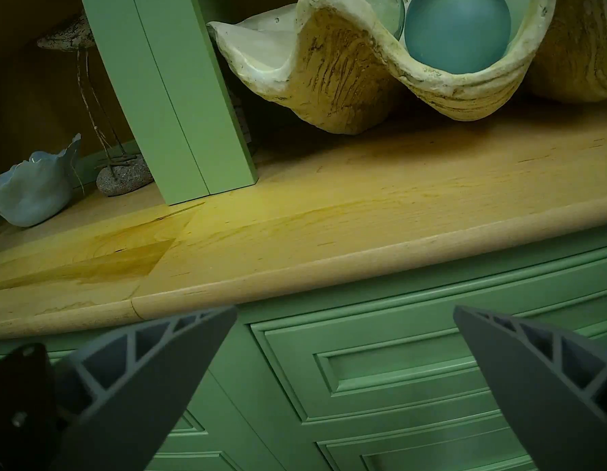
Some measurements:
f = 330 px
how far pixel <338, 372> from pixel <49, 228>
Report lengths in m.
0.471 m
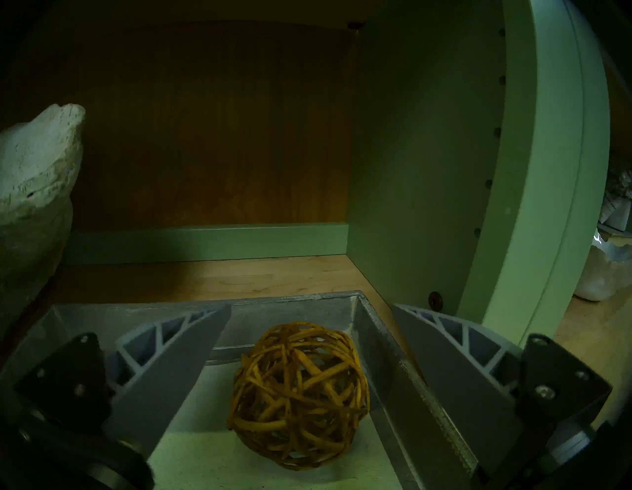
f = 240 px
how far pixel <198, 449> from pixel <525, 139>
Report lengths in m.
0.233 m
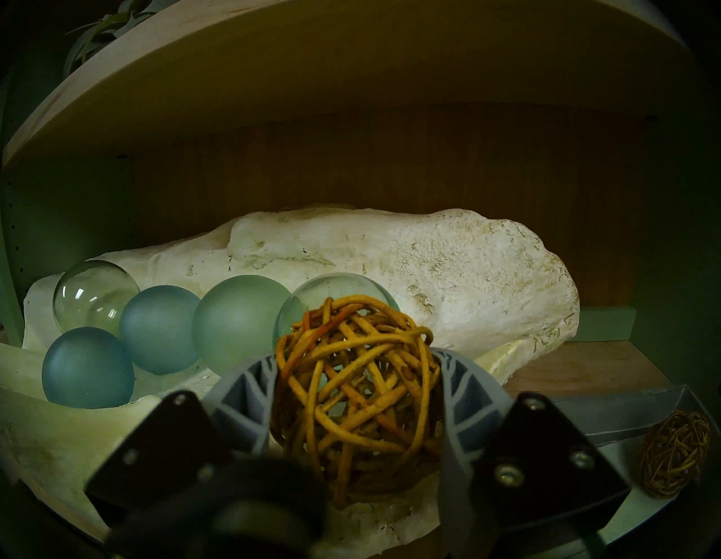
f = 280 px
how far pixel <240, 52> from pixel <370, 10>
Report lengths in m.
0.091 m
